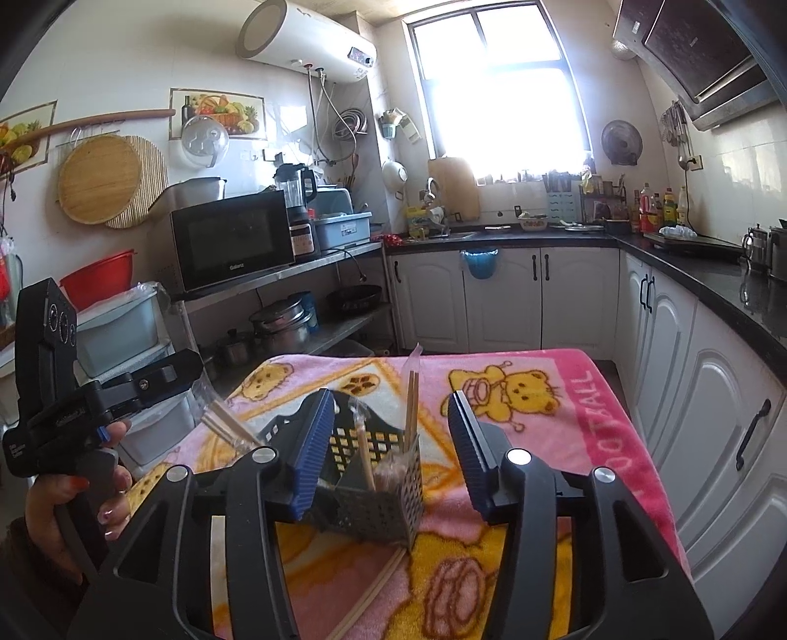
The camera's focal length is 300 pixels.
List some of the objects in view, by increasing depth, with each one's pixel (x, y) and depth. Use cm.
gray plastic basket: [343, 503]; 24.5 cm
wooden chopsticks: [217, 418]; 24.6 cm
wooden chopsticks: [412, 398]; 27.5 cm
metal cooking pot: [192, 192]; 72.6 cm
black microwave: [192, 249]; 74.2 cm
metal cooking pot: [274, 317]; 108.3 cm
metal cooking pot: [237, 349]; 112.0 cm
metal cooking pot: [292, 338]; 112.6 cm
black blender: [297, 182]; 114.8 cm
blue plastic container: [481, 264]; 137.0 cm

